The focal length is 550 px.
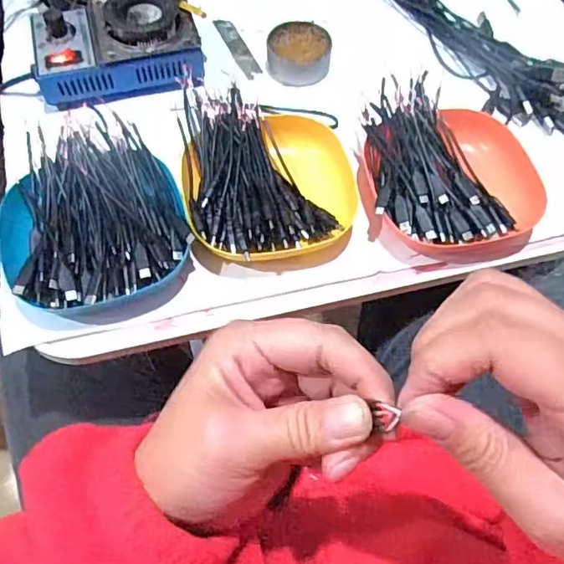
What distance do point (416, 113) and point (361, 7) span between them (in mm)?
212

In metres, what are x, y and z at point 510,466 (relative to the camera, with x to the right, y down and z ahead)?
(0.077, 0.062, 0.185)

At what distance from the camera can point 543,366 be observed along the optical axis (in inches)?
6.70

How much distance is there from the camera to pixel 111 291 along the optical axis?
0.400 m

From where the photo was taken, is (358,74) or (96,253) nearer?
(96,253)

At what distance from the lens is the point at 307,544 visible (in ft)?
0.999

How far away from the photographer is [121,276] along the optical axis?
0.407 meters

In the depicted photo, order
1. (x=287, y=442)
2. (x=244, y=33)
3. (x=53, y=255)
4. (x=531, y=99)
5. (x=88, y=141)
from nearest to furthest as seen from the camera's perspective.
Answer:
(x=287, y=442) < (x=53, y=255) < (x=88, y=141) < (x=531, y=99) < (x=244, y=33)

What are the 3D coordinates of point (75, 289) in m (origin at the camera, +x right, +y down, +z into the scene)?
(-0.148, 0.005, 0.395)

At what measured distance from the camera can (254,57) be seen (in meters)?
0.558

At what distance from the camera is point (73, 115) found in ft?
1.482

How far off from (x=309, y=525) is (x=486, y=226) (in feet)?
0.860

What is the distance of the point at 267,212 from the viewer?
413mm

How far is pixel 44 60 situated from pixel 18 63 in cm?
9.5

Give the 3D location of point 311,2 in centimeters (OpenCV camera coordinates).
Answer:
(3.3, -30.7, 60.3)

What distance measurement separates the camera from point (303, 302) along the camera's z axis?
43.5cm

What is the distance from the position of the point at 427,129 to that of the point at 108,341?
308 millimetres

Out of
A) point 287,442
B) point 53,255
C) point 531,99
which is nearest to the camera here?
point 287,442

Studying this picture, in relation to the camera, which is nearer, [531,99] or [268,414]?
[268,414]

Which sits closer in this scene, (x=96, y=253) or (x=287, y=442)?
(x=287, y=442)

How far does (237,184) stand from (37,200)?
0.159 meters

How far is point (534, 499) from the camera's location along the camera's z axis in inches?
7.22

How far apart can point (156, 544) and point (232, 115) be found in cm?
34.2
